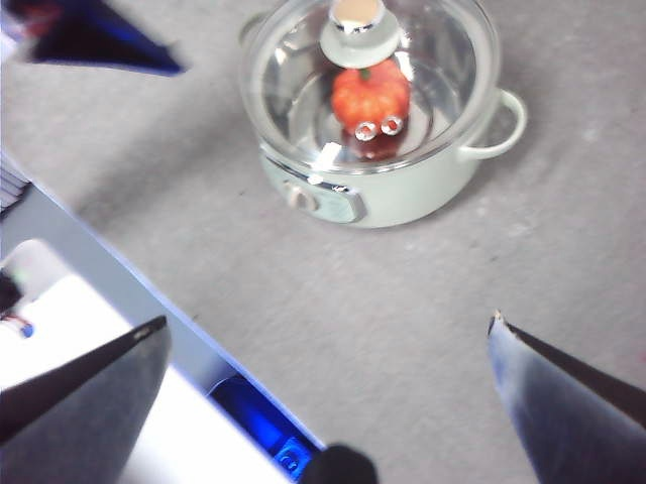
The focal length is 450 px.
The gap between the jaw tips and the pumpkin seen at (370, 97) is about thirty-five centimetres.
